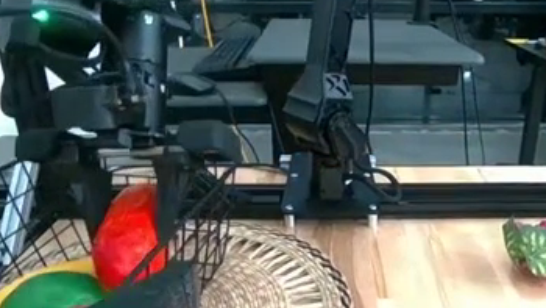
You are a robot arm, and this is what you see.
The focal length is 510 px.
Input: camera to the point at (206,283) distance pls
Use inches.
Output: 20.4 in
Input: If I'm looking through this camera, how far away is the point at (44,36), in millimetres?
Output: 420 mm
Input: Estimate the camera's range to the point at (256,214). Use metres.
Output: 0.666 m
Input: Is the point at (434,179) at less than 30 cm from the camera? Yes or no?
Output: No
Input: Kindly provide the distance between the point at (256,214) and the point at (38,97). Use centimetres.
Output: 29.4 cm
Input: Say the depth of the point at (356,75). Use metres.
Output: 0.988 m
